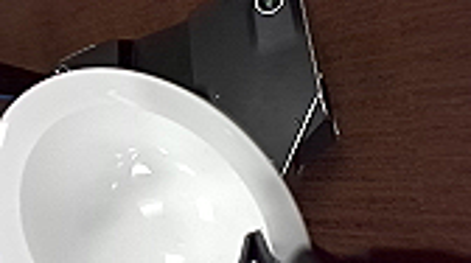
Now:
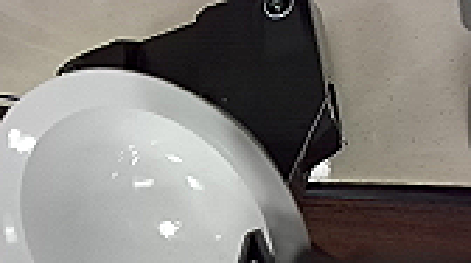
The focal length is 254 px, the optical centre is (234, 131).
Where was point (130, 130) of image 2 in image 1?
moved
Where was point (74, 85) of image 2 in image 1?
moved
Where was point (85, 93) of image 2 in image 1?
moved
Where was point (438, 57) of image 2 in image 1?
out of view
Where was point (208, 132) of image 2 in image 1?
moved
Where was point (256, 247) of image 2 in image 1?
on the gripper
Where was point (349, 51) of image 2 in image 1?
out of view
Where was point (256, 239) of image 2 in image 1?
on the gripper
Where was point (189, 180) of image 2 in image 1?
moved
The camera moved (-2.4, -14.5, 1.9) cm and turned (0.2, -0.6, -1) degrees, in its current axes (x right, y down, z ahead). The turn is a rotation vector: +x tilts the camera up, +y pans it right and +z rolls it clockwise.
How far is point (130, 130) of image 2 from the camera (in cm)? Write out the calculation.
In image 1: it moved, so can't triangulate
Depth by eye ~ 13.7 cm
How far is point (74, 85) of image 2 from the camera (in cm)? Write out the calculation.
In image 1: it moved, so can't triangulate
Depth by eye ~ 13.8 cm
